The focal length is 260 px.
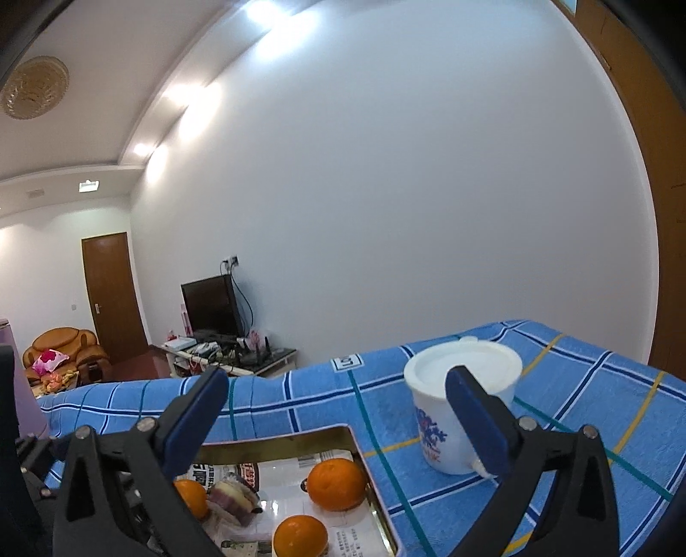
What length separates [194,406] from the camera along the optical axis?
0.253 feet

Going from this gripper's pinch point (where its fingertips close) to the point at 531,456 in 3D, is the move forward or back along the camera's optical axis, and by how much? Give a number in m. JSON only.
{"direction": "back", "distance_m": 0.083}

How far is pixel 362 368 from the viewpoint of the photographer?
307 millimetres

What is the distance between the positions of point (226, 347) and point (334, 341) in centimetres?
81.3

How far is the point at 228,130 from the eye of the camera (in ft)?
5.234

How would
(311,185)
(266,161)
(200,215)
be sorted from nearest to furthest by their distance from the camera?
(311,185)
(266,161)
(200,215)

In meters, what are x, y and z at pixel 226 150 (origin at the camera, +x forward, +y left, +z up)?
(1.638, 0.814, 1.078)

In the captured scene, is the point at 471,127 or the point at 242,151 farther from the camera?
the point at 242,151

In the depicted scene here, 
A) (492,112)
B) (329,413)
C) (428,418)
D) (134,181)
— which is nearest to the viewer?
(428,418)

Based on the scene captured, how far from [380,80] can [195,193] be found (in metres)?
1.778

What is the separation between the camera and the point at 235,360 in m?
1.494

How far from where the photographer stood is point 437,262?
104.3 cm

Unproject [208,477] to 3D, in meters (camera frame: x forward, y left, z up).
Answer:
(0.194, 0.127, -0.185)

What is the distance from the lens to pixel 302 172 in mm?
1320

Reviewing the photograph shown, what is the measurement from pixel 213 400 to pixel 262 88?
1.966 metres

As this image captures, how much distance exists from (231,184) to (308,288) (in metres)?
0.990

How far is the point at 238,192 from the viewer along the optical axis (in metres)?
1.638

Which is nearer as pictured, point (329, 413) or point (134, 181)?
point (329, 413)

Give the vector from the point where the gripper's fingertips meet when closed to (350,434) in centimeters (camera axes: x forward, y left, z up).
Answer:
(7.4, -1.2, -8.5)

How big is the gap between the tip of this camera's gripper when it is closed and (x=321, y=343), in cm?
138.3

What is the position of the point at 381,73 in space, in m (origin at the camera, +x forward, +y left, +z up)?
(0.932, -0.227, 1.076)

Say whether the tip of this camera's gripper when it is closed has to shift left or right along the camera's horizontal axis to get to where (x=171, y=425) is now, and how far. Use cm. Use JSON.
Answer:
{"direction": "left", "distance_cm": 5.4}

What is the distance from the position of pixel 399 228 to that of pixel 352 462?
3.452 feet

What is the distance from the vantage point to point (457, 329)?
1.048 m

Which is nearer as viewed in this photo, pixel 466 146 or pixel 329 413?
pixel 329 413

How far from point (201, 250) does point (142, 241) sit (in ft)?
6.547

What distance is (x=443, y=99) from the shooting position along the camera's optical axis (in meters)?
0.828
